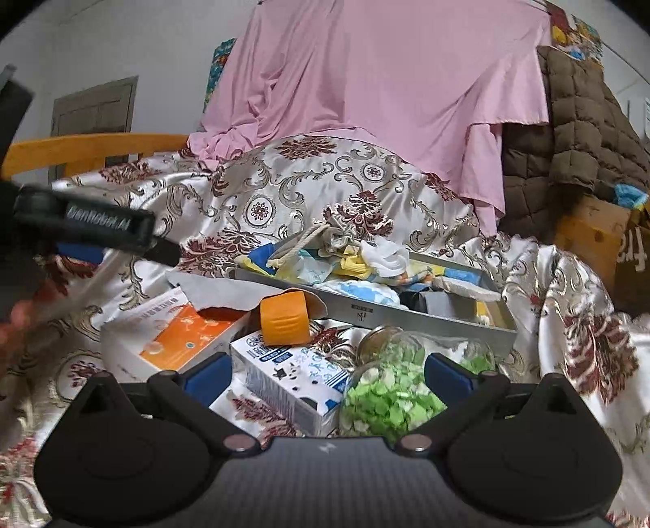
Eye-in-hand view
### Depth of the spot at pixel (438,293) from the viewer? Reply in plain English.
The camera is 342 mm from the spot at pixel (438,293).

### Could you work out the distance between the spot at pixel (113,273) and the spot at pixel (390,189)? Reply in plain English.
Close to 561 mm.

### Report the depth value at the spot at pixel (390,189). Reply in plain English.
Close to 641 mm.

